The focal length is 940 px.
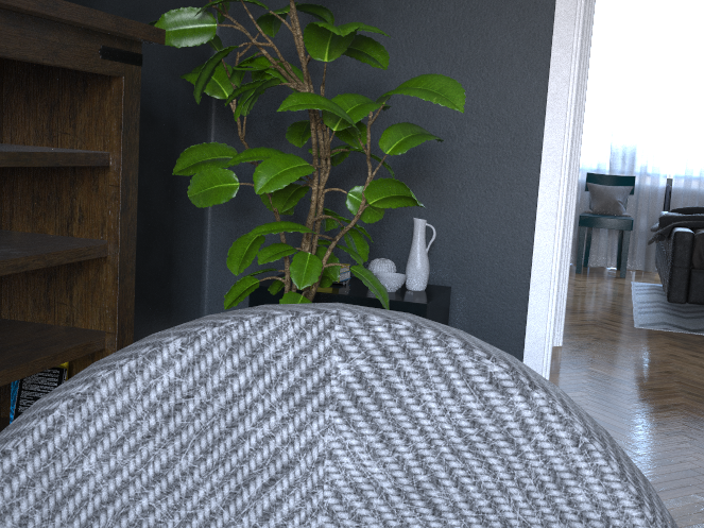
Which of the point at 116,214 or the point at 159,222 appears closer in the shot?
the point at 116,214

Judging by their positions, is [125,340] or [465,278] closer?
[125,340]

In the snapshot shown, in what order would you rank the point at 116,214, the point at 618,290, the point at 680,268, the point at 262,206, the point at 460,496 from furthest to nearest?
the point at 618,290, the point at 680,268, the point at 262,206, the point at 116,214, the point at 460,496

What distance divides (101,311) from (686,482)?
5.68ft

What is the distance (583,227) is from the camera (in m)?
7.38

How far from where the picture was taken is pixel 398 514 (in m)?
0.59

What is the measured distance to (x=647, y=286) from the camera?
22.7ft

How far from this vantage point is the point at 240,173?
391cm

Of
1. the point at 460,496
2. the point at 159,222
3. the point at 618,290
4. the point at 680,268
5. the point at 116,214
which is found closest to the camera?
the point at 460,496

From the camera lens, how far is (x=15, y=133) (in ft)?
8.45

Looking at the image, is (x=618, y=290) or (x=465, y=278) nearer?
(x=465, y=278)

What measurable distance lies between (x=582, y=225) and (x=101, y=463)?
23.3 feet

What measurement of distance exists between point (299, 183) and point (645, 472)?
1.80 meters

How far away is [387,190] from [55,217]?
885mm

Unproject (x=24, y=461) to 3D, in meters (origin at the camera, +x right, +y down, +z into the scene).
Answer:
(-0.18, 0.11, 0.54)

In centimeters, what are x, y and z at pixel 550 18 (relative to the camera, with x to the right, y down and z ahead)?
(74, -92, 350)

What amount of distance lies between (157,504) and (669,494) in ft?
7.58

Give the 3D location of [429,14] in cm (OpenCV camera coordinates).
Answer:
(30, -96, 363)

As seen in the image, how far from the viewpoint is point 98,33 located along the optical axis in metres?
2.28

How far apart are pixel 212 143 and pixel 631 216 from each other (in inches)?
210

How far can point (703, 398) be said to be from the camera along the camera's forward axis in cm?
368

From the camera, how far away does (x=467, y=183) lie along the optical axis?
3652mm

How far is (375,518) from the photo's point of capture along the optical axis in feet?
1.94
